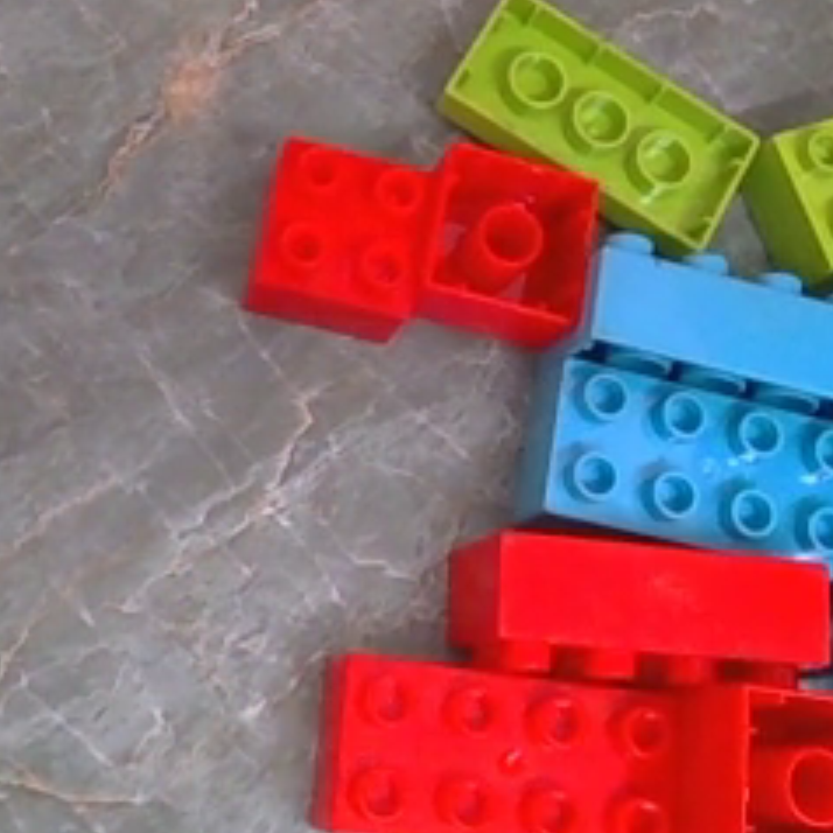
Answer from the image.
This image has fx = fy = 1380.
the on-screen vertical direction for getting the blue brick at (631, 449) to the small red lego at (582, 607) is down
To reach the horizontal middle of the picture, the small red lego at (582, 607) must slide left.
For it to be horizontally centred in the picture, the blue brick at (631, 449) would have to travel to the left.
